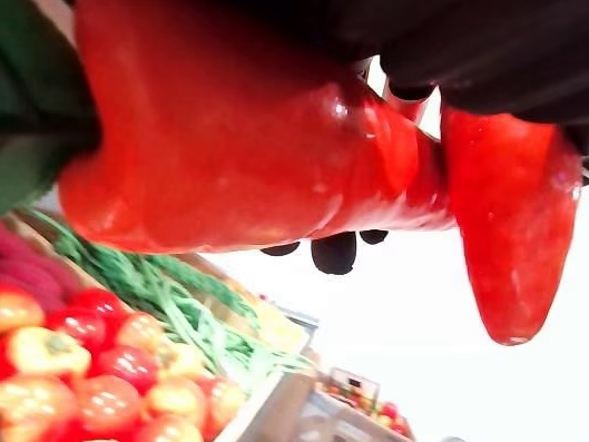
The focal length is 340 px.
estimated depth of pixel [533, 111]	6.5 cm.
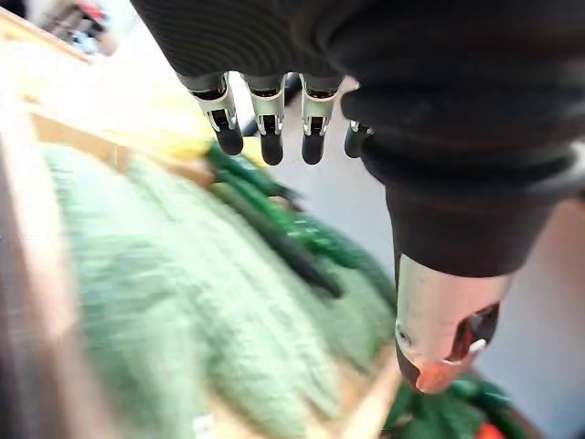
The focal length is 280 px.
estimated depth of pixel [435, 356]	10.0 cm.
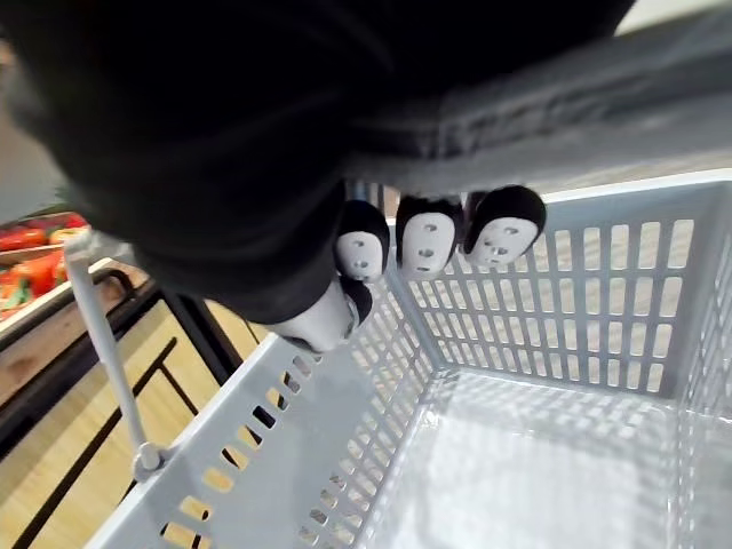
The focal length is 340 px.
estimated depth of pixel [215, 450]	18.4 cm.
